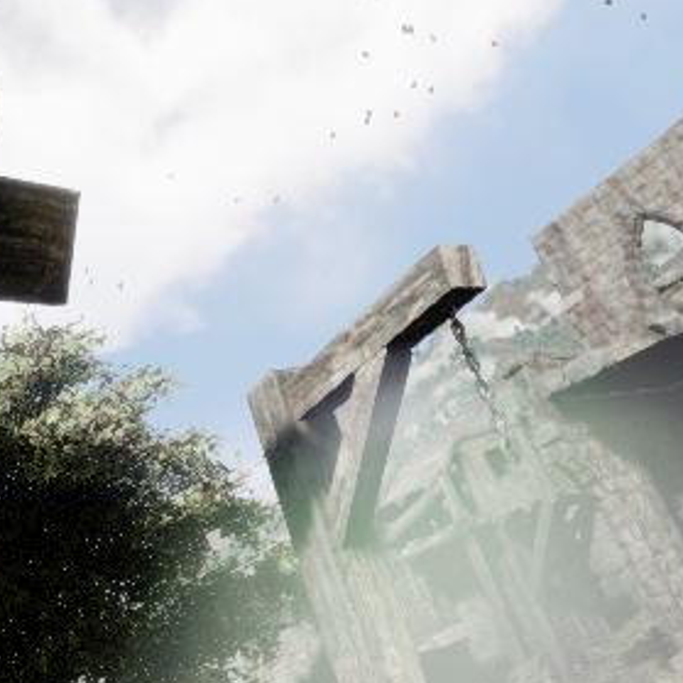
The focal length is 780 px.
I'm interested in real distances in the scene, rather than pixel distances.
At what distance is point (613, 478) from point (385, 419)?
44.3 feet

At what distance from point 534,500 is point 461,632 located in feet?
15.7

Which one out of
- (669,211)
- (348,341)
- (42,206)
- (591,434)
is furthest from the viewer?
(669,211)

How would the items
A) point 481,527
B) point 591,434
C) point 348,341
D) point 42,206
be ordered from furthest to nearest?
point 481,527 > point 591,434 > point 348,341 > point 42,206

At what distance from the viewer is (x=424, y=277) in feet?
10.0

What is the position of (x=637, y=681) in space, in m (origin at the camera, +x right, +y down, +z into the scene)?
(6.47, 7.42, 16.91)

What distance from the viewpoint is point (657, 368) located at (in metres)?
16.8

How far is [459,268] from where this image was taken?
300cm

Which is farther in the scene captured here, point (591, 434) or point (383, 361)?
point (591, 434)

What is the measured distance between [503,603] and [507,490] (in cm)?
397

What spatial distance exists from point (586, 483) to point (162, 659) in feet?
27.7

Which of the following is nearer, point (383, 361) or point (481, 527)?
point (383, 361)

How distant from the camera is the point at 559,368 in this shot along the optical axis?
1659cm

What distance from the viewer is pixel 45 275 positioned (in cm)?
313

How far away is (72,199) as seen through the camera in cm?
316

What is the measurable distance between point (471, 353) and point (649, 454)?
15.7 meters

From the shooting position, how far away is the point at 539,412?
15.5 metres

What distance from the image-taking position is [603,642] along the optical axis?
27.1m

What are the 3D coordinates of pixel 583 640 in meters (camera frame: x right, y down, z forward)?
(8.11, 9.97, 25.93)

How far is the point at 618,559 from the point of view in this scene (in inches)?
1995

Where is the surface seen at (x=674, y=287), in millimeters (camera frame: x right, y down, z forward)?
(6241, -996, 14530)

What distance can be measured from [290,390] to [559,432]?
40.4 ft

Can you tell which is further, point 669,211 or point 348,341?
point 669,211
